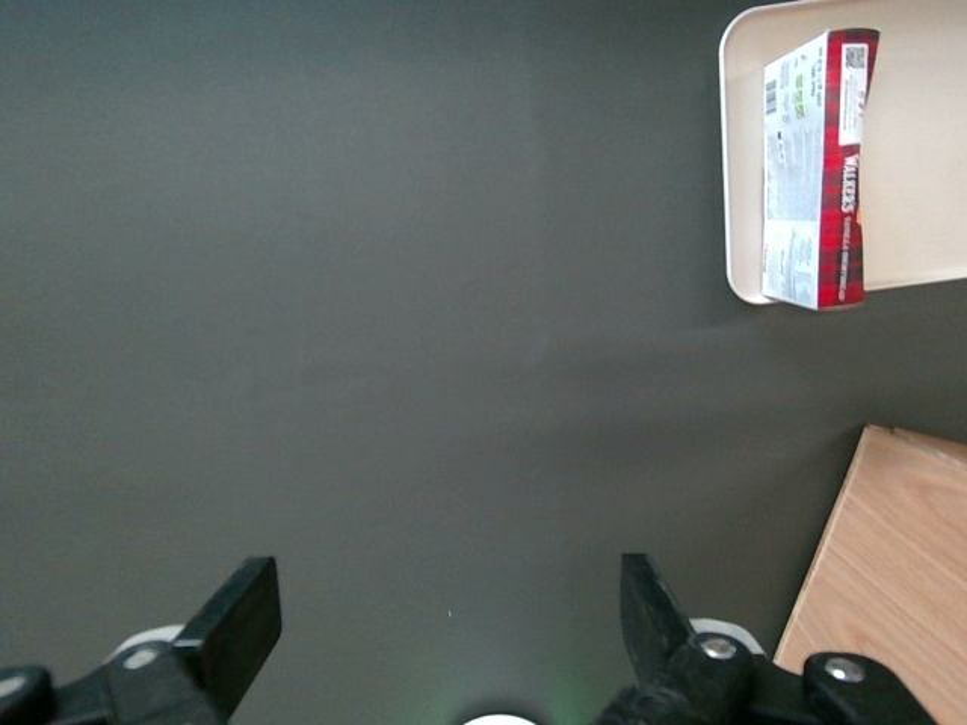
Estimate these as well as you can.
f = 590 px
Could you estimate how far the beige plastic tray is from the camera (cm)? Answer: 55.7 centimetres
